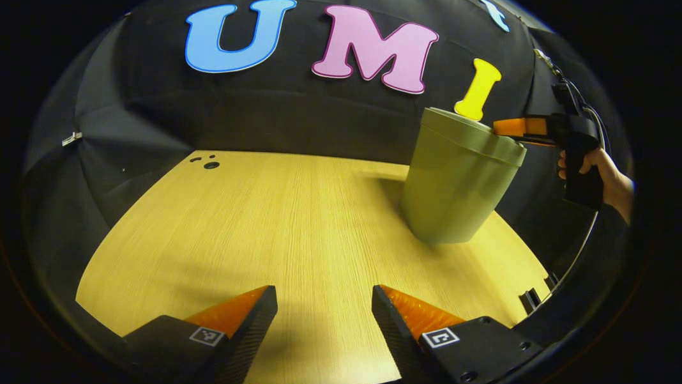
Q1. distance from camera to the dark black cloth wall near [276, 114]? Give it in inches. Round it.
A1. around 22 inches

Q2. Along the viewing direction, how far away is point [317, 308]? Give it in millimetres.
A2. around 247 millimetres

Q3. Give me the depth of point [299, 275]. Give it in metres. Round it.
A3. around 0.29 metres

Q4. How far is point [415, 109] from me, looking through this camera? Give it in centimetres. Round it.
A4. around 60 centimetres

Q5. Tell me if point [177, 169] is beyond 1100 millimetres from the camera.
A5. no

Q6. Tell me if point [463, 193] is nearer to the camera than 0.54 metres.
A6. yes

